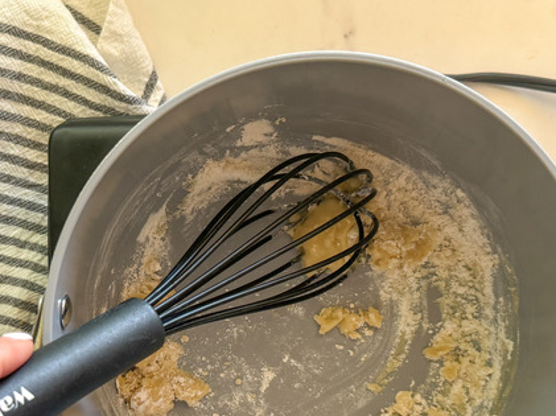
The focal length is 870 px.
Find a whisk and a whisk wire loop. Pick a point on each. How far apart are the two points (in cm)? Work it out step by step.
Whisk: pixel (173, 305), depth ≈ 30.7 cm
Whisk wire loop: pixel (251, 277), depth ≈ 33.6 cm
Offset in the image plane ≈ 3.1 cm
Depth offset = 33.6 − 30.7 = 2.9 cm
Straight-line distance = √(offset in the image plane² + depth offset²) = √(3.1² + 2.9²) = 4.2 cm
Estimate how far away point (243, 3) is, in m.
0.340
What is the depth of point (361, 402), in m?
0.335
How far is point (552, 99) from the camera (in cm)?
33.5
